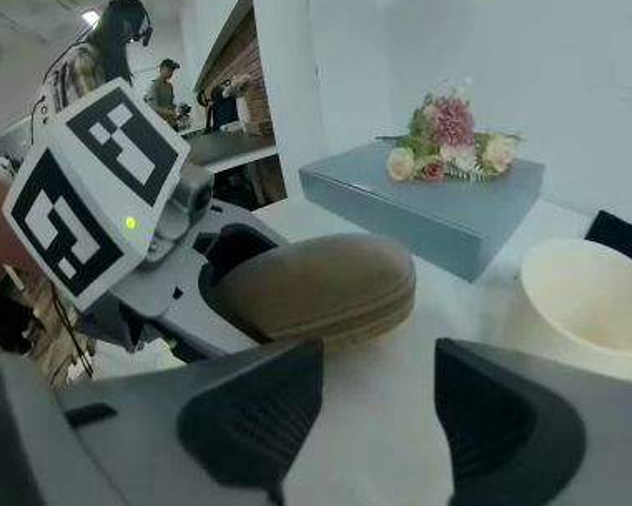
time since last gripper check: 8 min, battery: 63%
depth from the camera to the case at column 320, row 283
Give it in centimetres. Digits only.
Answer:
14.7
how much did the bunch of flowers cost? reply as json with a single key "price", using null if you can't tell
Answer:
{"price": null}
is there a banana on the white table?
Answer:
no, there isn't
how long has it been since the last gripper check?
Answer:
8 min
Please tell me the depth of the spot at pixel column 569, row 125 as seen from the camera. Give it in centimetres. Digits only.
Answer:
22.1
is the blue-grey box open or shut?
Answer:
the blue-grey box is shut.
